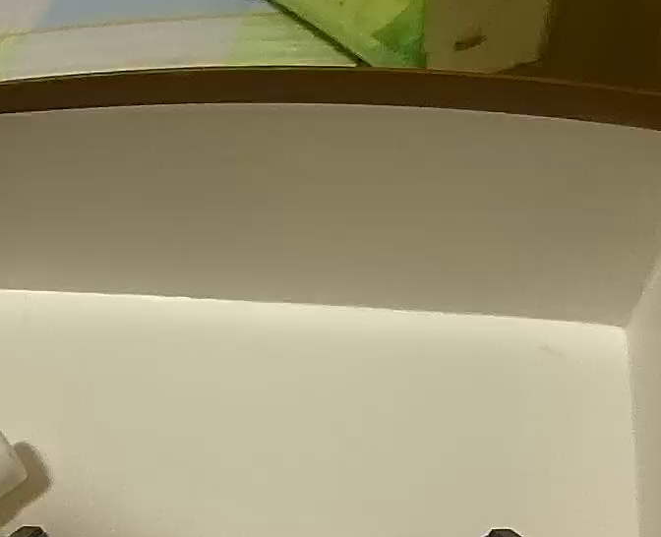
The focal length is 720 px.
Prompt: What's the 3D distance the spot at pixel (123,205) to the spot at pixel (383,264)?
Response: Close to 3.8 inches.

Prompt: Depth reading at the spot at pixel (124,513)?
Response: The camera is 9.6 inches from the spot at pixel (124,513).

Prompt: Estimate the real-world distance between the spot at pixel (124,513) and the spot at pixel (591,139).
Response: 7.9 inches or so.

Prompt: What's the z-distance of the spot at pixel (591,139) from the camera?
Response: Looks like 8.2 inches.

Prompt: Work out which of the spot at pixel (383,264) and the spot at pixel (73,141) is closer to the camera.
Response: The spot at pixel (73,141), it seems.

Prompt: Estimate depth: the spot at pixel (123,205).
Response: That's 10.0 inches.

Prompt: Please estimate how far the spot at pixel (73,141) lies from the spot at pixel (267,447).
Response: 5.0 inches or so.

